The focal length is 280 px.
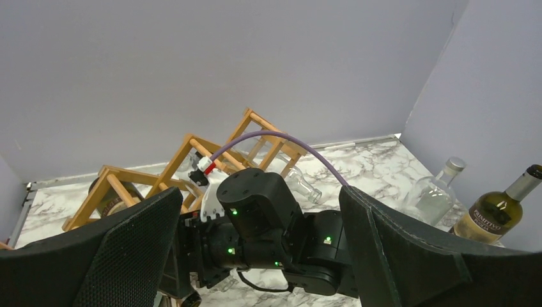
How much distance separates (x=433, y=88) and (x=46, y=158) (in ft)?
3.69

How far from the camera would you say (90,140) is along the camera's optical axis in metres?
0.68

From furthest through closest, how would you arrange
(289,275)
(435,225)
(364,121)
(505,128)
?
1. (364,121)
2. (505,128)
3. (435,225)
4. (289,275)

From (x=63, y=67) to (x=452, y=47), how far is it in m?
1.00

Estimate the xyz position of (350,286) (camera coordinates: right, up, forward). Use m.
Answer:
(0.076, -0.128, 0.272)

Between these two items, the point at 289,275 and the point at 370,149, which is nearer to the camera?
the point at 289,275

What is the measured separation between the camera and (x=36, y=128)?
623 mm

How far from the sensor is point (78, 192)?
0.69 meters

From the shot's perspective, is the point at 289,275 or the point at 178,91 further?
the point at 178,91

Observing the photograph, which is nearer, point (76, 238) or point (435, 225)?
point (76, 238)

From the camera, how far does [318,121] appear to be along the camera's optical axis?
0.88m

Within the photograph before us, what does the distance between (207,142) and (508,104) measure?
0.75 m

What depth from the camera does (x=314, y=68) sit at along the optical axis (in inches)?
29.23

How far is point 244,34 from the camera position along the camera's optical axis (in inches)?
24.60

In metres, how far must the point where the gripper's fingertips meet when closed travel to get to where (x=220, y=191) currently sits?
0.15

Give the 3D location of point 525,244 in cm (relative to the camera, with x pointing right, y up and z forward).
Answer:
(63.8, -22.0, 69.4)

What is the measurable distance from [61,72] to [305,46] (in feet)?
1.78

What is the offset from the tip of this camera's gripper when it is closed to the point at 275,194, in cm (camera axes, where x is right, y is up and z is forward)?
(0.9, -1.7, 12.0)

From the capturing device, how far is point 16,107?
58.3 centimetres

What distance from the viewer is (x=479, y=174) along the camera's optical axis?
0.79 m

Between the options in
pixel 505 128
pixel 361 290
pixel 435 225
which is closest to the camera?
pixel 361 290

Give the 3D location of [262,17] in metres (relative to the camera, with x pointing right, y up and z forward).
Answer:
(-0.025, 0.309, 0.612)

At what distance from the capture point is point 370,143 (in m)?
0.98

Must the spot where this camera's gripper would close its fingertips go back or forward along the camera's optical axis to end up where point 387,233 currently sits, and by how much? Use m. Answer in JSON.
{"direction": "back", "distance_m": 0.059}

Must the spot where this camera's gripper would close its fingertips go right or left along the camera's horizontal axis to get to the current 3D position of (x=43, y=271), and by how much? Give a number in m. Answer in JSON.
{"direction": "left", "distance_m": 0.042}

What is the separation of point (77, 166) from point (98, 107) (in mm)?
194

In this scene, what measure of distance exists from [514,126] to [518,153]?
6.8 centimetres
